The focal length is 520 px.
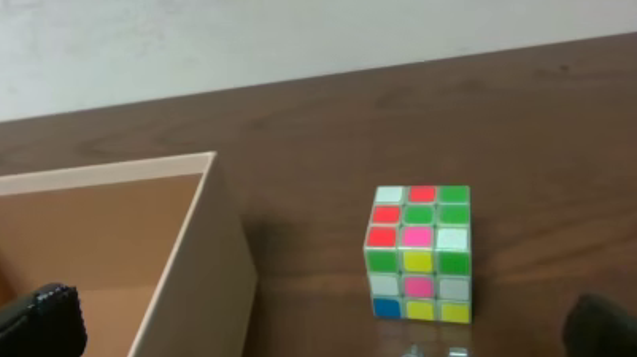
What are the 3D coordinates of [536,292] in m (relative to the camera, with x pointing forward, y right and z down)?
(0.299, 0.125, 0.065)

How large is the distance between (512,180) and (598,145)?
0.266 feet

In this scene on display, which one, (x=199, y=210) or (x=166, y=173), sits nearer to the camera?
(x=199, y=210)

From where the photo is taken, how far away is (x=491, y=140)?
43.5 centimetres

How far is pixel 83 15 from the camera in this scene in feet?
1.907

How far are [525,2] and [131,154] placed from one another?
1.483 ft

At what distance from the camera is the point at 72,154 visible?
0.555 meters

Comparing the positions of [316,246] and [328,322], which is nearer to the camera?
[328,322]

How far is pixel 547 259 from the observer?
0.319 m

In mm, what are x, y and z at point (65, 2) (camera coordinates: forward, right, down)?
(574, -289, -202)

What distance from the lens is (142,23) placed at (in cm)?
58.3

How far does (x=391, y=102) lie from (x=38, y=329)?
1.526 ft

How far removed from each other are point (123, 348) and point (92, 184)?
101mm

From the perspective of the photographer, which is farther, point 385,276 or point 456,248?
point 385,276

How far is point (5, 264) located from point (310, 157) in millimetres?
247

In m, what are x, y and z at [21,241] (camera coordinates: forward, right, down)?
(0.345, -0.198, 0.042)

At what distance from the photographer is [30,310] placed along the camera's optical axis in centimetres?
8.5

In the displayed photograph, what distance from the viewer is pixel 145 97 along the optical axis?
63.9 cm

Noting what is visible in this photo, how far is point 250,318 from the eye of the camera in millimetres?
325

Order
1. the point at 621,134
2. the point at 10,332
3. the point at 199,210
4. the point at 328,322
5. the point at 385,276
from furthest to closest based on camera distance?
the point at 621,134 → the point at 328,322 → the point at 385,276 → the point at 199,210 → the point at 10,332

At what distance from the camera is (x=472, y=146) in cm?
43.2

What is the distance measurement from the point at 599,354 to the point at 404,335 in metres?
0.213

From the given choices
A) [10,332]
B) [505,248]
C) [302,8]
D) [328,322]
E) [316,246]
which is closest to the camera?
[10,332]
